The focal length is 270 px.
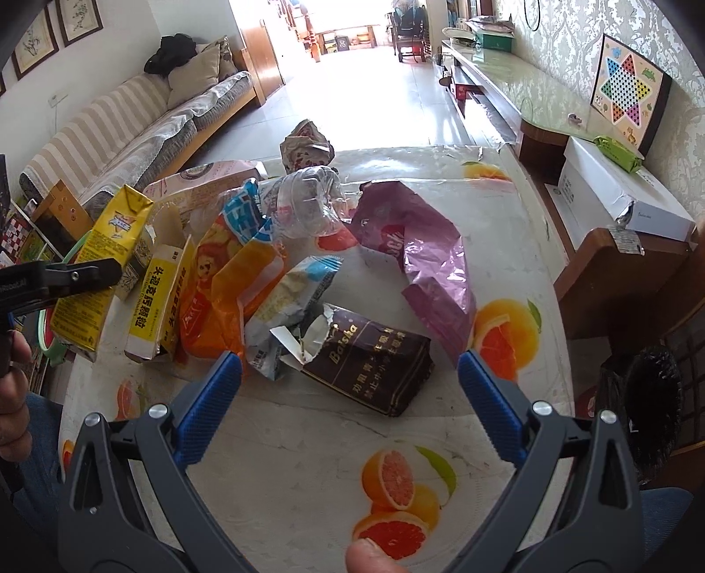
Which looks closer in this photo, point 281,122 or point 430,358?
point 430,358

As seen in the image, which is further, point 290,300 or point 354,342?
point 290,300

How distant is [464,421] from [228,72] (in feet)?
8.022

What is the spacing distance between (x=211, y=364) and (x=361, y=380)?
0.125 m

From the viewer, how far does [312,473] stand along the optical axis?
0.131 meters

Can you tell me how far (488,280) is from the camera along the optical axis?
184 millimetres

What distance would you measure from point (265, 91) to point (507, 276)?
2648mm

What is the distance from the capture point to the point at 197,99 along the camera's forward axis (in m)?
1.294

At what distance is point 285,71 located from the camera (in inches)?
90.46

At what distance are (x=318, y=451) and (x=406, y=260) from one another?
0.418 feet

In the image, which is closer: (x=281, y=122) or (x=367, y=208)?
(x=367, y=208)

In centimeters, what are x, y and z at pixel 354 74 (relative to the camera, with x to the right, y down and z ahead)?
(4.1, -196.2, 211.0)

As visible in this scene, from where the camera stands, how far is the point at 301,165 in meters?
0.243

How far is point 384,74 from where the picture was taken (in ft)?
6.541

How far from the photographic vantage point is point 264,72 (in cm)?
191.8

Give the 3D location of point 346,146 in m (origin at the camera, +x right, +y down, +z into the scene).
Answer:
(-0.020, -0.618, 1.195)

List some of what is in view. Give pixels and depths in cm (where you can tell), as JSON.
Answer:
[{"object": "sofa", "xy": [131, 128]}, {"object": "table", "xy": [308, 462], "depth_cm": 13.5}, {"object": "orange snack bag", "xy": [229, 290], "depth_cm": 17.0}, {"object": "crushed clear bottle", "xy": [308, 203]}, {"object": "yellow box", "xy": [154, 308]}, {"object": "purple foil bag", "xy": [419, 255], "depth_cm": 16.2}]

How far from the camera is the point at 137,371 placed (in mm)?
190
